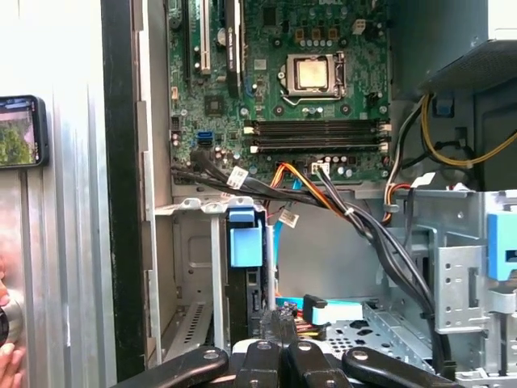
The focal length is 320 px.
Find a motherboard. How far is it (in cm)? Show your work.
Pixel: (279, 81)
Edge pixels: (170, 92), (388, 92)
Span in the image = 388 − 170 = 218 px
Actual span ≈ 24.4 cm
Depth = focal length × actual span / span in the image = 320 × 24.4 / 218 = 35.8 cm
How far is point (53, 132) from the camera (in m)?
0.359
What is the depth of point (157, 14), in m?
0.318
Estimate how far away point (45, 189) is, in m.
0.362
